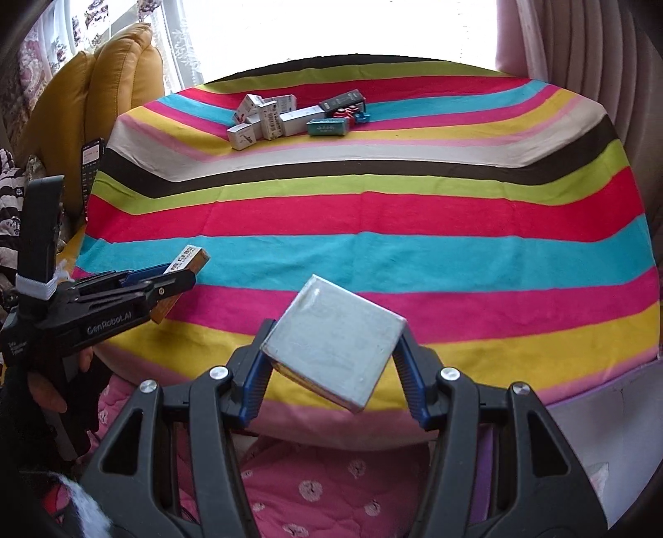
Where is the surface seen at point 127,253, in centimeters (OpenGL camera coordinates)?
(-27.6, 1.0, -25.8)

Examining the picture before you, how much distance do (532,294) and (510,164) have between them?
232 mm

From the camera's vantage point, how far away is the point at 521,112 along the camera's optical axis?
1.004 feet

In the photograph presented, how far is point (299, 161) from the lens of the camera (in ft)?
1.123

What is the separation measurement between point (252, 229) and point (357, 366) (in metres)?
0.200

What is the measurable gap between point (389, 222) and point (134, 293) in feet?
0.711

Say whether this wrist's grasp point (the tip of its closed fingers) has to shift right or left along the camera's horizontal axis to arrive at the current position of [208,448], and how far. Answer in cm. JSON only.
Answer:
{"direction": "left", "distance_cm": 3.2}

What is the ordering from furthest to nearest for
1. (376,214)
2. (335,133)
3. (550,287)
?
1. (335,133)
2. (376,214)
3. (550,287)

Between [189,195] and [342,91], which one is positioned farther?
[342,91]

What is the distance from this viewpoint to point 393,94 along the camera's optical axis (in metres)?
0.447

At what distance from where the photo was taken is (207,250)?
0.237m

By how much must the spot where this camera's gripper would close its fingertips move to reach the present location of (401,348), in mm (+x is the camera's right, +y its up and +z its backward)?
(26, 1, 32)

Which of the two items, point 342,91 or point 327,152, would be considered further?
point 342,91

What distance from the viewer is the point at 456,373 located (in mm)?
75

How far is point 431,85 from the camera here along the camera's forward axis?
422mm

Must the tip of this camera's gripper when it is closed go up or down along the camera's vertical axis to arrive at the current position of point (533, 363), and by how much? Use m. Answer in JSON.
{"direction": "down", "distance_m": 0.032}

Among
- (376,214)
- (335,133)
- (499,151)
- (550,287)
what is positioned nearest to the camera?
(550,287)

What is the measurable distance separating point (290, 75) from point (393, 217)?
0.481 m

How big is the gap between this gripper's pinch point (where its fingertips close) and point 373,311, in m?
0.039

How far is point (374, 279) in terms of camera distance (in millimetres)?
189

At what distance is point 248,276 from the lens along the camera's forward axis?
0.206 m

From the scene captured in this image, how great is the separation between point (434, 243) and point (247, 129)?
39.6 centimetres

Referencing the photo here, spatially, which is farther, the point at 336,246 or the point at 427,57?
the point at 427,57

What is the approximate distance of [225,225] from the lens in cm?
26.0

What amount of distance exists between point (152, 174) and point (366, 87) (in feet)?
1.535

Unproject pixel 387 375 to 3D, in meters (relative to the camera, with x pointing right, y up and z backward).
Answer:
(0.031, -0.068, -0.138)

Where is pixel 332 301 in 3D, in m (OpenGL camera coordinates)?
(-0.001, -0.016, -0.097)
